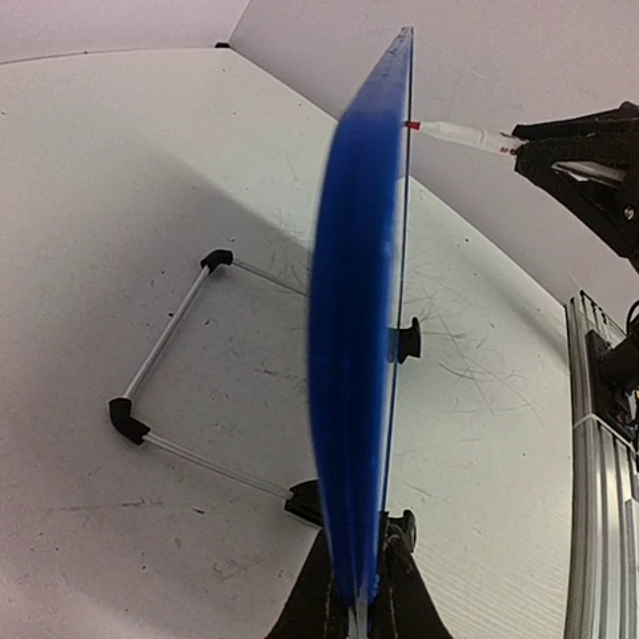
### If the end effector should aim straight at the board at (x=361, y=333), what in-plane move is needed?
A) 0.0 in to the left, 2.6 in down B) 0.0 in to the left, 2.6 in up
B

